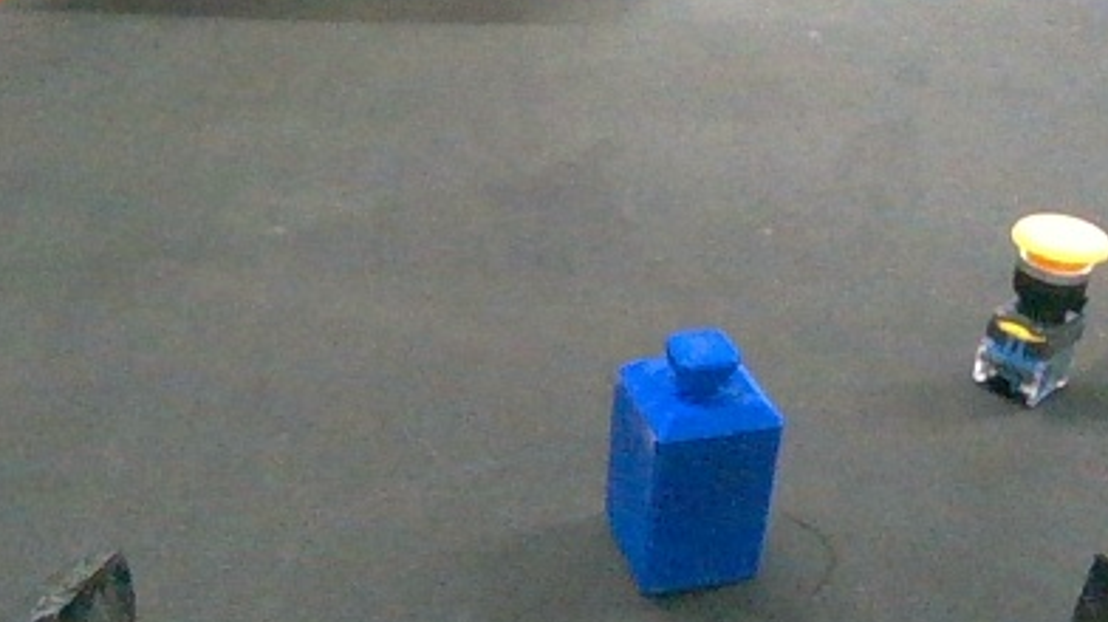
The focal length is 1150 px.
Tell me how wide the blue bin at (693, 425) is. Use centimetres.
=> 5.8 cm
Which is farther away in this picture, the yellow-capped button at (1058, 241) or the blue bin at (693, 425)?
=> the yellow-capped button
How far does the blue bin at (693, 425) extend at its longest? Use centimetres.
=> 9.4 cm
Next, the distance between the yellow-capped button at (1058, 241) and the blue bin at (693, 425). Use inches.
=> 8.3 in
